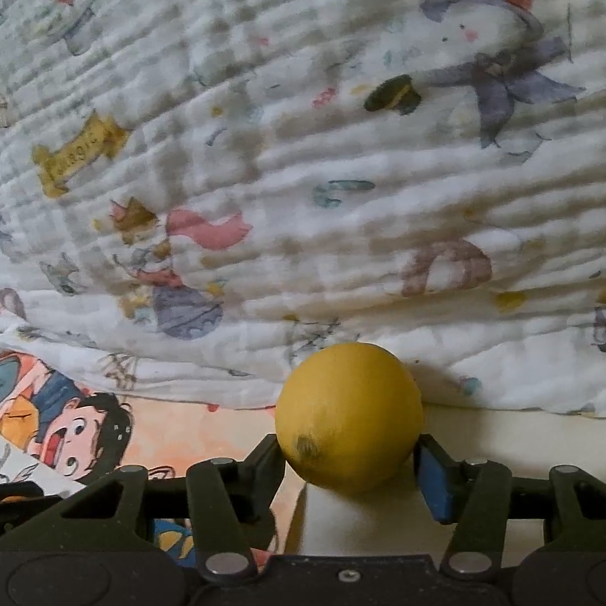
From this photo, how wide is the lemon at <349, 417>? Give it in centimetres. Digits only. 4.6
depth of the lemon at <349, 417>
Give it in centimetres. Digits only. 12.0
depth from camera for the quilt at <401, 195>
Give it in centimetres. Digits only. 14.1
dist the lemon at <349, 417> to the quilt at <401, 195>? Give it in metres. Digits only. 0.079
